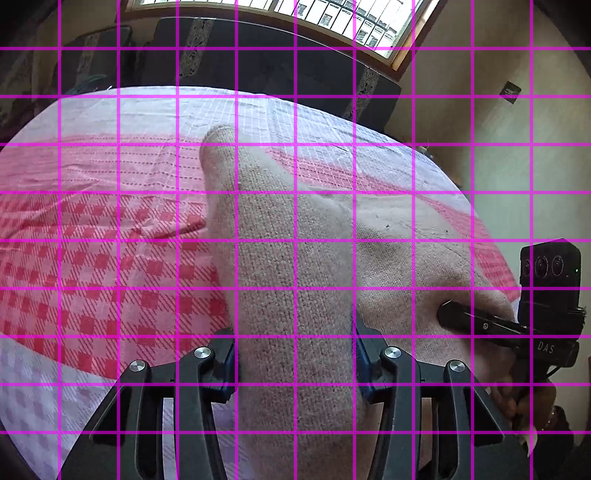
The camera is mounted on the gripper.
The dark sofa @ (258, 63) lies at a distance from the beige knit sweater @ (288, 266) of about 131.8 cm.
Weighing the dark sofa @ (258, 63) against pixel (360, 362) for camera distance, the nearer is pixel (360, 362).
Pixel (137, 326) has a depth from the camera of 12.7 cm.
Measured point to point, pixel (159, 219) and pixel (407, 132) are 195.7 cm apart.
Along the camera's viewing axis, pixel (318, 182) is 31.0 cm out.
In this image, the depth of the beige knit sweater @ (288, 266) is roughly 9.7 cm.
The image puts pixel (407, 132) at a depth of 153.9 cm.
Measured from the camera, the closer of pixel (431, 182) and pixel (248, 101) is pixel (248, 101).
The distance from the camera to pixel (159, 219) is 18.5 cm.
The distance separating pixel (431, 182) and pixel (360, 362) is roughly 67.1 cm.
